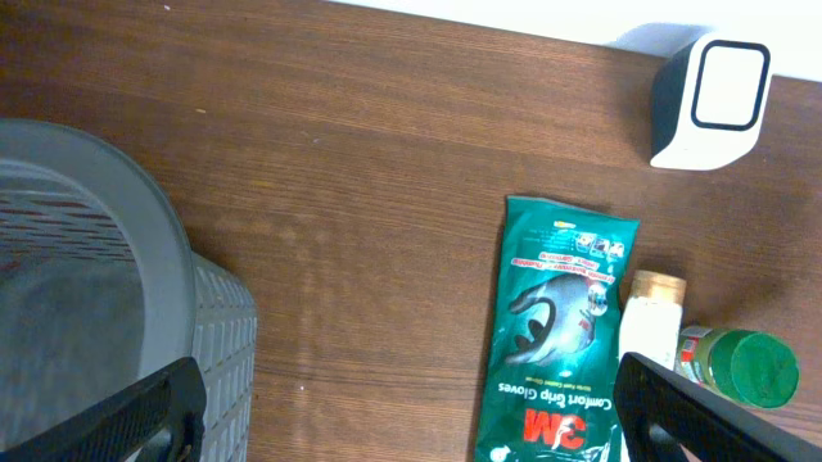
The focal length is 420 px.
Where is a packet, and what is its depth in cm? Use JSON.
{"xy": [549, 421], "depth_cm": 40.4}
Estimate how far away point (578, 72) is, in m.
0.493
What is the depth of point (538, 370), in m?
0.414
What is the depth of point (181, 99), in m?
0.448
